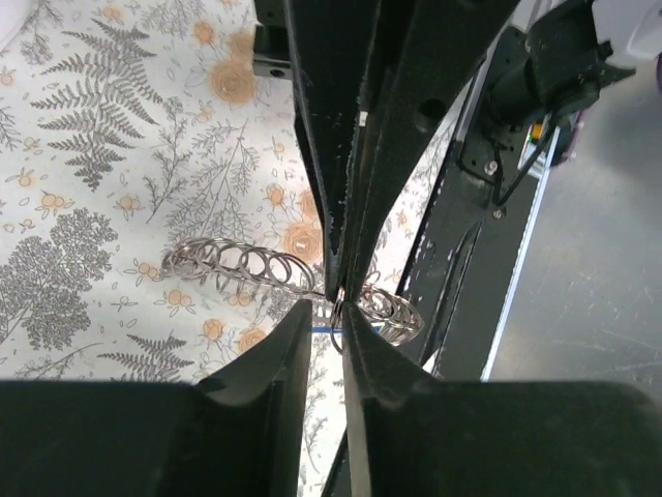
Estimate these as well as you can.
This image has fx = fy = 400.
Which is the more distant of the spot at pixel (107,66) and the spot at pixel (523,204)? the spot at pixel (523,204)
Which is the more distant of the spot at pixel (450,95) and the spot at pixel (442,220)? the spot at pixel (442,220)
Which is the more distant of the spot at pixel (148,52) and the spot at pixel (29,360)? the spot at pixel (148,52)
Report the depth value at the spot at pixel (554,80). 13.9 inches
